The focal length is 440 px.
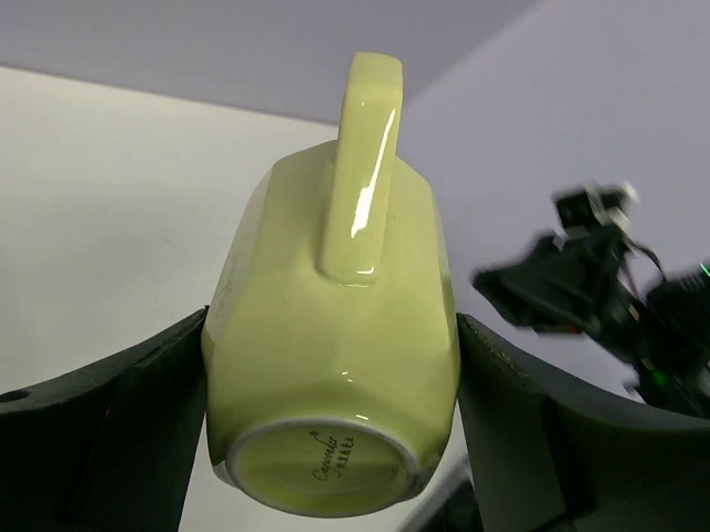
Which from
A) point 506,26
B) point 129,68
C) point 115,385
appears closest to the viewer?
point 115,385

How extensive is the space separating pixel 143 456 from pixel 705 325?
42.4cm

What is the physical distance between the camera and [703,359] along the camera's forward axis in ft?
1.226

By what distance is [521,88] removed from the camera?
0.801 meters

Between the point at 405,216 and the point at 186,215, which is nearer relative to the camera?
the point at 405,216

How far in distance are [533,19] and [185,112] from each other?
625 millimetres

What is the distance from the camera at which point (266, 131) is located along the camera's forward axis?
738 millimetres

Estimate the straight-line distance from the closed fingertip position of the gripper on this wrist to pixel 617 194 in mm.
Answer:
373

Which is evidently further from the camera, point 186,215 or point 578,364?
point 578,364

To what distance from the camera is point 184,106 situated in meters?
0.631

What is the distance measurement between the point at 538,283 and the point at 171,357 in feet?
1.003

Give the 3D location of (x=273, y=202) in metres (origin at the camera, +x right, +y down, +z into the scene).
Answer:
(-0.023, -0.019, 0.126)

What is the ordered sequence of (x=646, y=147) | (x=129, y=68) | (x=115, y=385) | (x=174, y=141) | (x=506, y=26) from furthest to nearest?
1. (x=506, y=26)
2. (x=646, y=147)
3. (x=174, y=141)
4. (x=129, y=68)
5. (x=115, y=385)

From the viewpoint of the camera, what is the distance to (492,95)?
0.837 metres

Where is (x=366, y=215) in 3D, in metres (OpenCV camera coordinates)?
(0.003, -0.013, 0.104)

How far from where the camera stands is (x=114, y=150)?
0.527 metres

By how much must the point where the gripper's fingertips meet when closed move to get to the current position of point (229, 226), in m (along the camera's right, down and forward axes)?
(-0.168, -0.077, 0.459)

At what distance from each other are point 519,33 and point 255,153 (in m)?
0.532

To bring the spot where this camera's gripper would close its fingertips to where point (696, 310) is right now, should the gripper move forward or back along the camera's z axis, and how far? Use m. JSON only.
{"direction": "forward", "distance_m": 0.206}

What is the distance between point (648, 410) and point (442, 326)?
49 mm

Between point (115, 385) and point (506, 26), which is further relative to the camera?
point (506, 26)

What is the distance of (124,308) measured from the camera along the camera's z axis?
46.9 cm

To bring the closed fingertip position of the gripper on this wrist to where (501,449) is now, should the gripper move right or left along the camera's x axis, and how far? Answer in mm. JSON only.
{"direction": "right", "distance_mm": 40}

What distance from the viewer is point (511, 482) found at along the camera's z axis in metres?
0.093

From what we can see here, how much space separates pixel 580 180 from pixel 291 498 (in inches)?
31.55

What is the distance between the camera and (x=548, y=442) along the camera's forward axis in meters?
0.075

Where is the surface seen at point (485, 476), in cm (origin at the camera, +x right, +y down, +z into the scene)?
(3.4, 5.4, 11.1)
